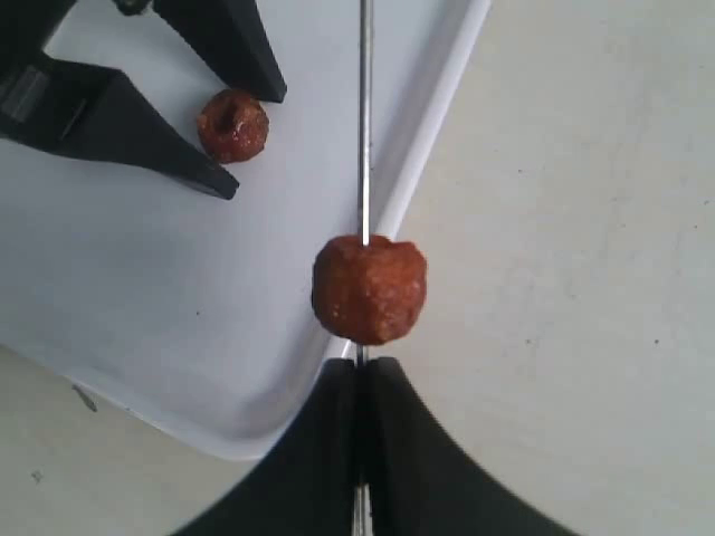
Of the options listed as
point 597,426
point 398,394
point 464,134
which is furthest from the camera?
point 464,134

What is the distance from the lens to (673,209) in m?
0.17

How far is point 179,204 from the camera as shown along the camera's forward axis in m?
0.21

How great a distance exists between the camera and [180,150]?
0.18m

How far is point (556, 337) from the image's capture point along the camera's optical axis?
0.565 feet

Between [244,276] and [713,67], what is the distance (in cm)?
17.2

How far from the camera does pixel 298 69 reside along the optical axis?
213 millimetres

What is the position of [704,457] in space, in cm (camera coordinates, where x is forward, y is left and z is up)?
(15.7, -9.8, -6.0)

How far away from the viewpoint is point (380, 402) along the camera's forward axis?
9.6 centimetres

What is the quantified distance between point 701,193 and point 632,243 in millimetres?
26

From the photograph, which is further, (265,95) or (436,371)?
(265,95)

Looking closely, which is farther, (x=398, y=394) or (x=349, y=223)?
(x=349, y=223)

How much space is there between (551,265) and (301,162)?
3.74 inches

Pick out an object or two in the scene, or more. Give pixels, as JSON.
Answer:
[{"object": "metal skewer", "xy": [364, 134]}]

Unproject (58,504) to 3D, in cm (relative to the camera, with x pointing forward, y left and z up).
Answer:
(19.8, 10.6, -9.2)

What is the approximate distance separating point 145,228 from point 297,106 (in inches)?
2.95

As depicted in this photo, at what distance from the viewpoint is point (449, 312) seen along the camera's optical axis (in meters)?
0.18

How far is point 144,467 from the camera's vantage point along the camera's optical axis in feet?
0.64
